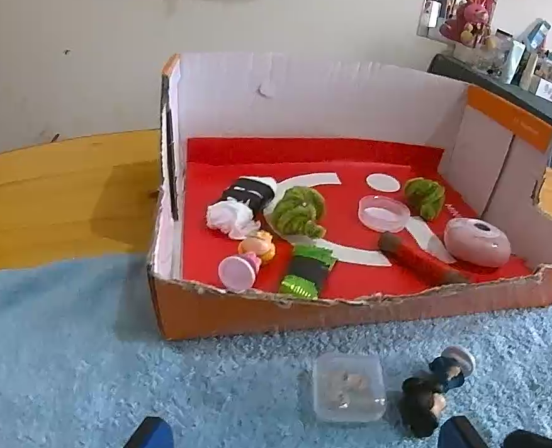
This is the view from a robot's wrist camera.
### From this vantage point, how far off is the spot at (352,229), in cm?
Maybe 28.8cm.

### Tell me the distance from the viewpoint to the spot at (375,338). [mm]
Approximately 204mm.

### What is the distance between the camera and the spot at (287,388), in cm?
It's about 17.5cm away.

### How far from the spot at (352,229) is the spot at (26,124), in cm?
Around 148.4cm, point to point.

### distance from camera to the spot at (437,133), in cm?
Depth: 37.2cm.

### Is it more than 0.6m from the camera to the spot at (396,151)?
no

